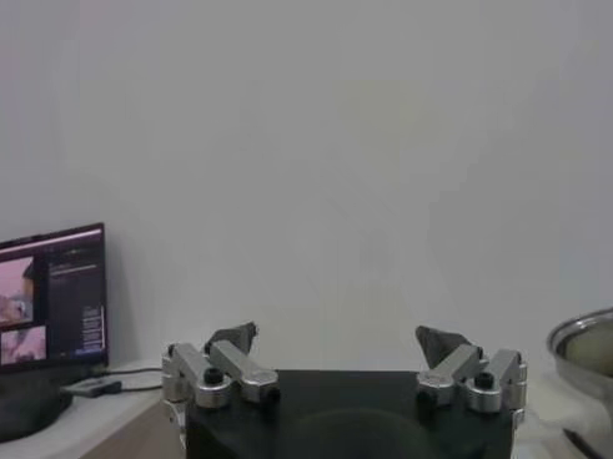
**For the log: distance between the laptop screen at pixel x=25, y=306 and the surface at x=266, y=53? (Unit: centimetres) Number only.**
64.3

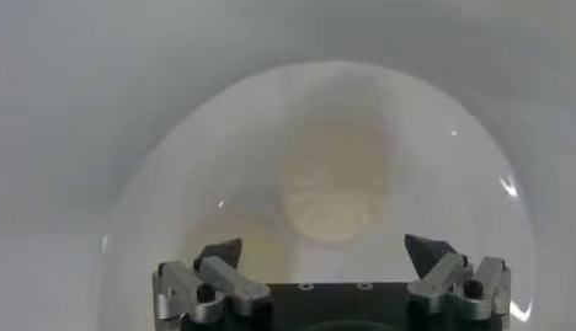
**For the log: distance between the baozi at pixel x=335, y=182 and the surface at x=320, y=84? (Unit: centimetres) Number only.**
7.1

